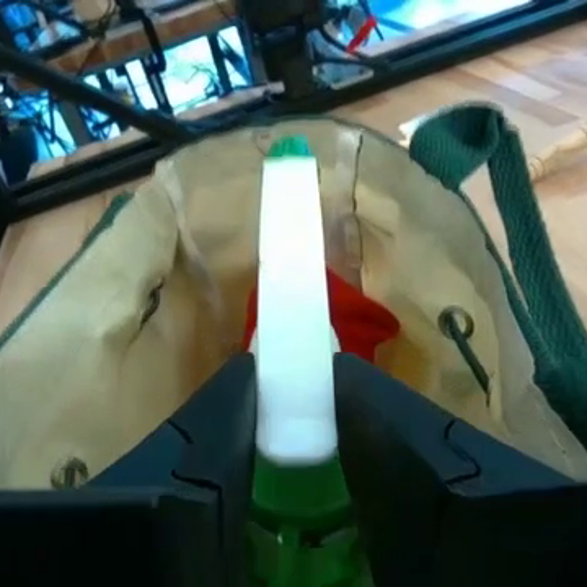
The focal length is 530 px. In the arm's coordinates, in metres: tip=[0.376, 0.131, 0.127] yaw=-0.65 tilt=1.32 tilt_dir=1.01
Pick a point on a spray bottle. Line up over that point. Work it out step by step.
Spray bottle: at (289, 284)
Going straight down, the gripper lands at: (304, 377)
Gap right in the image ≈ 0.001 m
Gap up in the image ≈ 0.016 m
Image right, in the arm's axes = (cos(yaw), sin(yaw)) = (cos(-0.65), sin(-0.65)) = (0.796, -0.605)
Image up, in the arm's axes = (-sin(yaw), cos(yaw)) = (0.605, 0.796)
Move = gap right × image right + gap up × image up = 0.001 × (0.796, -0.605) + 0.016 × (0.605, 0.796) = (0.010, 0.012) m
Target = tip + move = (0.376, 0.131) + (0.010, 0.012) = (0.386, 0.143) m
Distance to move = √(0.010² + 0.012²) = 0.016 m
Lined up before the move (within 0.02 m)? 0.016 < 0.02, so yes
